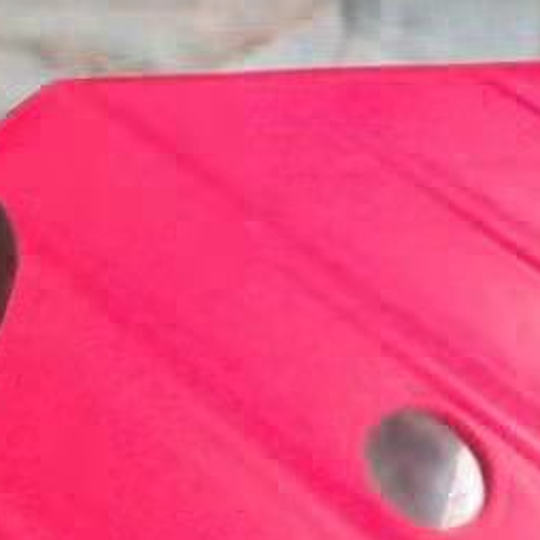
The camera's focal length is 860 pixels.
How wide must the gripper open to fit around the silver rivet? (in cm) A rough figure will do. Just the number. 3
